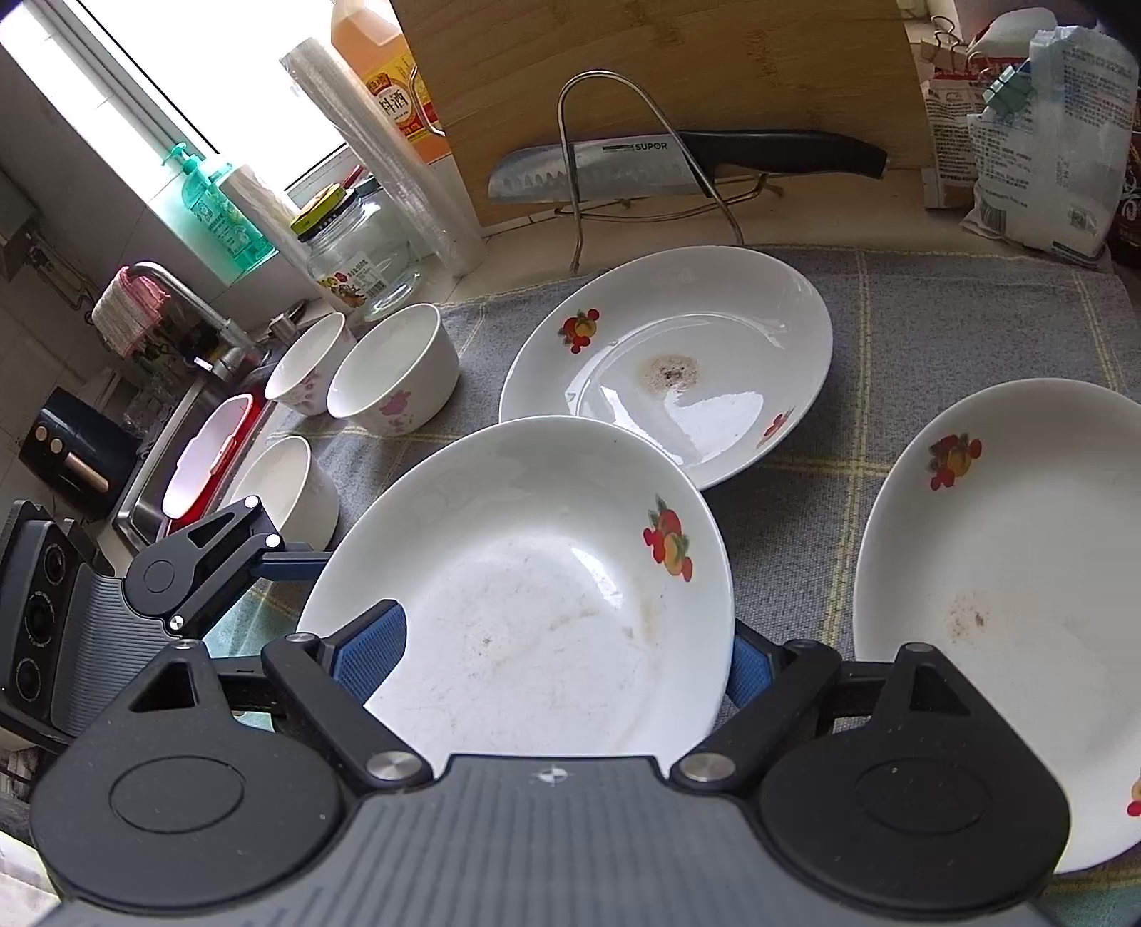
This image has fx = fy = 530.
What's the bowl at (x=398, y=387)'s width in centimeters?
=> 8.9 cm.
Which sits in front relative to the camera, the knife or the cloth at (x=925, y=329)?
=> The cloth.
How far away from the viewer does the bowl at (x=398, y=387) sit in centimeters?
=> 33.6 cm.
